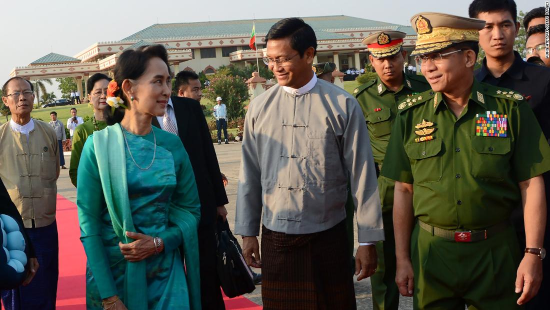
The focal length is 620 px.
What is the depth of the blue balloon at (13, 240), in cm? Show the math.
Endpoints: (4, 241), (24, 241)
True span ≈ 8.3 cm
Span in the image = 24 - 4 = 20 px
Distance from the camera = focal length × true span / span in the image = 620 × 8.3 / 20 = 257.3 cm
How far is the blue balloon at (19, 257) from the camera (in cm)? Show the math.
Endpoints: (9, 253), (26, 259)
True span ≈ 7.4 cm
Span in the image = √((26 - 9)² + (259 - 253)²) = 18 px
Distance from the camera = focal length × true span / span in the image = 620 × 7.4 / 18 = 254.9 cm
